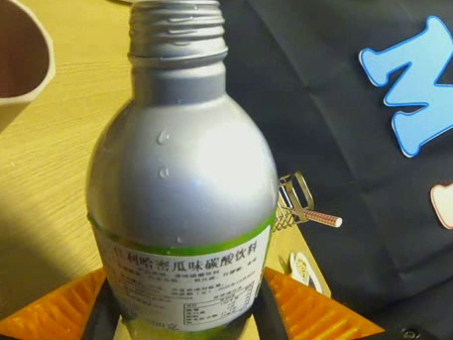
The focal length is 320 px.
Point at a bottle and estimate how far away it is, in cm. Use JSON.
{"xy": [179, 181], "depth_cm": 7.8}
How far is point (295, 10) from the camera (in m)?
0.690
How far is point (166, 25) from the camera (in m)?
0.075
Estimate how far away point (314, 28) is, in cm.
68.8
